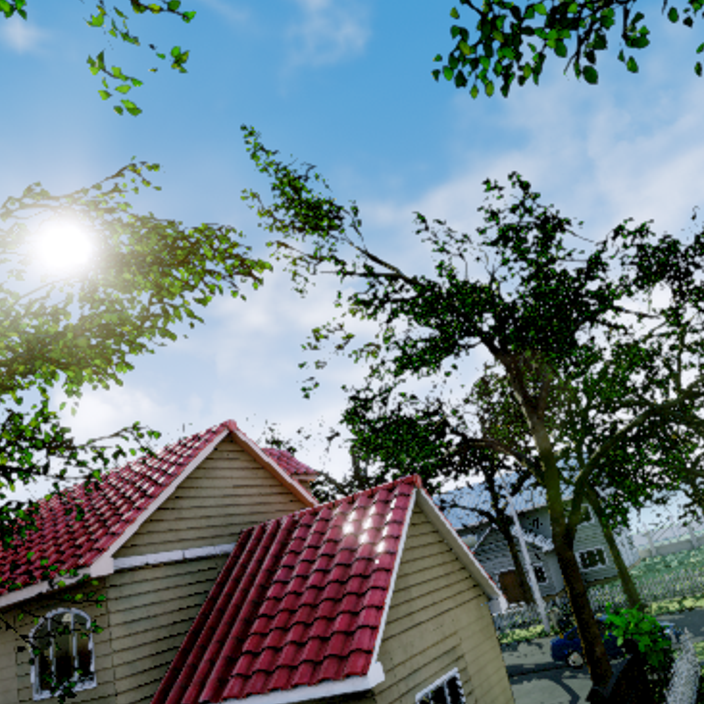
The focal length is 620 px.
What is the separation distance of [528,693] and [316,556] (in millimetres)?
10961

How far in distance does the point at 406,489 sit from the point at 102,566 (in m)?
6.33

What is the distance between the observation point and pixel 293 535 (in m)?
14.8

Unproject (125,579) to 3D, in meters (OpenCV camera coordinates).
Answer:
(-4.61, 4.78, 13.28)

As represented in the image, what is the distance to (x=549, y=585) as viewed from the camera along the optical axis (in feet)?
130

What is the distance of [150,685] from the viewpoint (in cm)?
1282

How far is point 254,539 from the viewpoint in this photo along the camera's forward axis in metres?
15.6

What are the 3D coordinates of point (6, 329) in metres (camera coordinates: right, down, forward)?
(-3.46, -0.21, 6.72)

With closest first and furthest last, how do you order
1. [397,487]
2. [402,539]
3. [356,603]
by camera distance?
[356,603] < [402,539] < [397,487]

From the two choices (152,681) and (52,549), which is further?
(52,549)

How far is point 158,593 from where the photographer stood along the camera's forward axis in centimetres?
1378

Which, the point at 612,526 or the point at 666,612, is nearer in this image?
the point at 612,526

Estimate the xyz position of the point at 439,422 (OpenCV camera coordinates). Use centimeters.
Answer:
(228, 180, 1529)

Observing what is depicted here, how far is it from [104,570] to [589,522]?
122 ft

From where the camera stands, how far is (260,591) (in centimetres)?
1368

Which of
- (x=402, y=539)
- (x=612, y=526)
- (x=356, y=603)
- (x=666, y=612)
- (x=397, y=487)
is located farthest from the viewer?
(x=666, y=612)

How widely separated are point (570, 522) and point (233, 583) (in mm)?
7951

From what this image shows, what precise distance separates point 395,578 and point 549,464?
481 cm

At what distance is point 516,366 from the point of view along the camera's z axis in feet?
48.0

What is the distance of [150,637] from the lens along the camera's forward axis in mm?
13226

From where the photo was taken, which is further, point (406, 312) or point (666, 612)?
point (666, 612)

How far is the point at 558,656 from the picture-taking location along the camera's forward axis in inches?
839

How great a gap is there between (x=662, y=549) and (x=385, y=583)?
46747 millimetres
